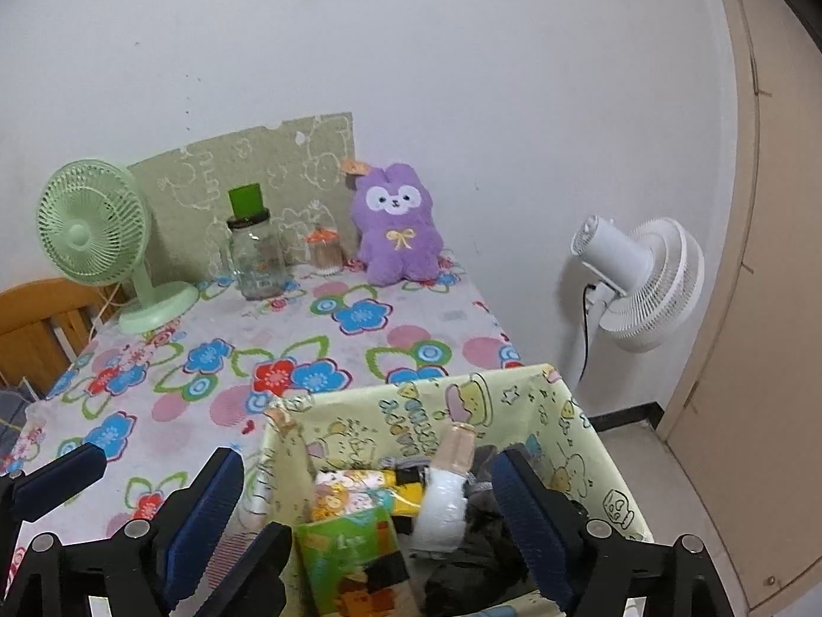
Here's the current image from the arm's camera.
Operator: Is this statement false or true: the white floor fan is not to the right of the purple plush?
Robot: False.
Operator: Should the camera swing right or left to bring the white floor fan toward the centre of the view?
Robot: Right.
